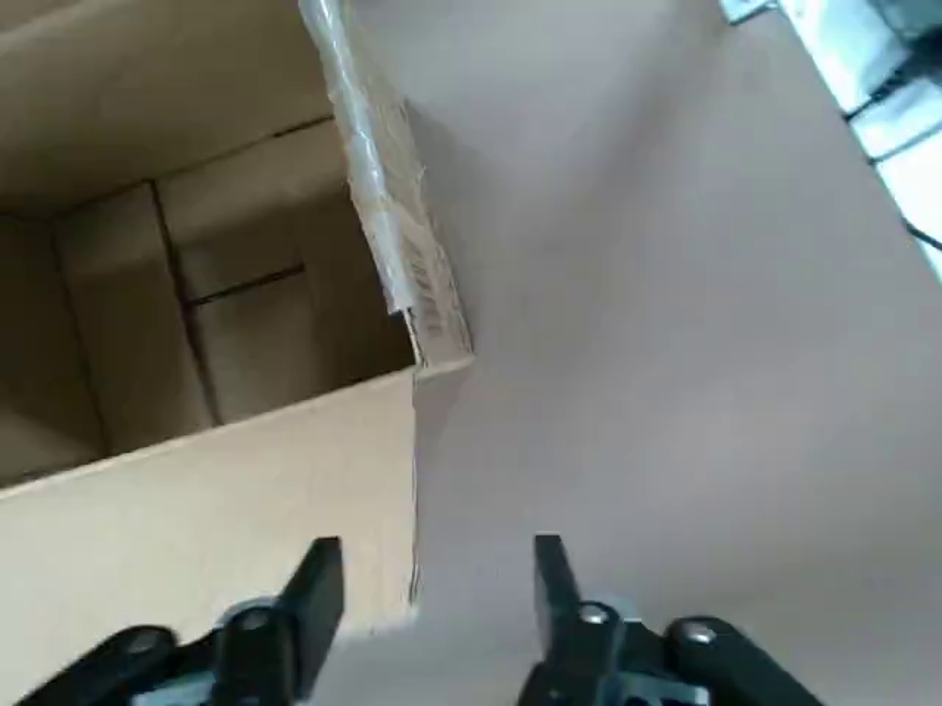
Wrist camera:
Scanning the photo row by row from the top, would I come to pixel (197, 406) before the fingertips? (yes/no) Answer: Yes.
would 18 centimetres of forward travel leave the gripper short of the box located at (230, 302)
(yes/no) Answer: Yes
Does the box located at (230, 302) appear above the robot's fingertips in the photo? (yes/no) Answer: Yes.
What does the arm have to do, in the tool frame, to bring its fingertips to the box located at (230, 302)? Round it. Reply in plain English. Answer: In the end effector's frame, the offset from the fingertips to the box located at (230, 302) is 21 centimetres left, 6 centimetres up and 35 centimetres forward.
